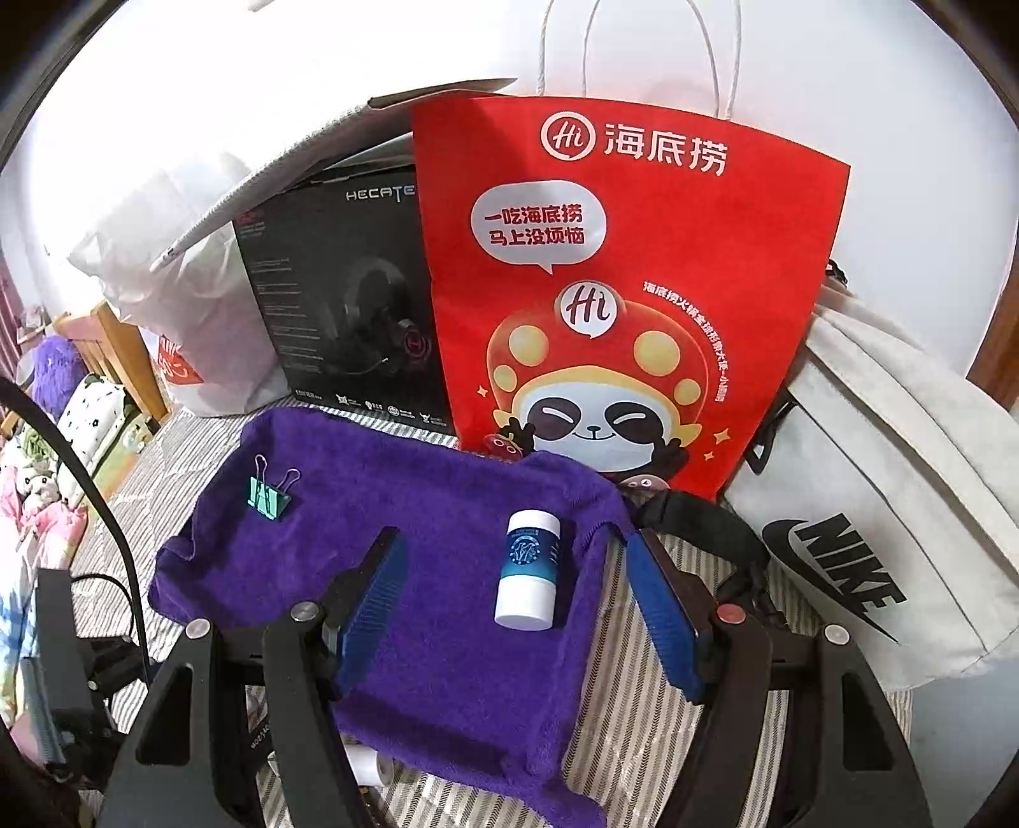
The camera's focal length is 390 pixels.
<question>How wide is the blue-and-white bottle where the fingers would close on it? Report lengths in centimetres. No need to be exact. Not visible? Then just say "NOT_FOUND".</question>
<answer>4 cm or so.</answer>
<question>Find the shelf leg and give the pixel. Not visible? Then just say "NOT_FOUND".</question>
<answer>NOT_FOUND</answer>
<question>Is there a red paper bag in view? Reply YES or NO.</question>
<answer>YES</answer>
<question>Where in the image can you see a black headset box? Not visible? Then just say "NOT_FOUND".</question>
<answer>349,304</answer>
